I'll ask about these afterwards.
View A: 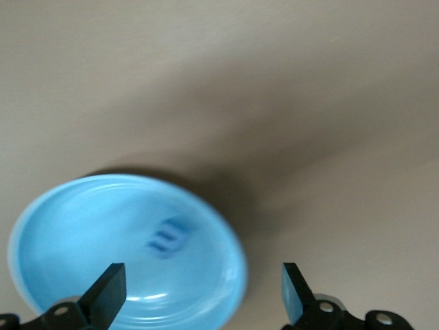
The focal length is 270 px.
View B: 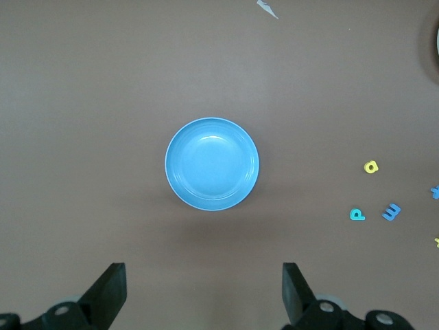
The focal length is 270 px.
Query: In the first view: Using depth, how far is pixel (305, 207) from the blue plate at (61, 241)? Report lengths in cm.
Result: My estimate is 21.9 cm.
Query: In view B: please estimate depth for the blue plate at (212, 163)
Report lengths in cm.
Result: The blue plate at (212, 163) sits about 57.4 cm away.
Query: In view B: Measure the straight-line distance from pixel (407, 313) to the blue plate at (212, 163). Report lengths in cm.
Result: That's roughly 58.3 cm.
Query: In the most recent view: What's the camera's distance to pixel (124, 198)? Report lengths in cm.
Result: 59.5 cm or so.
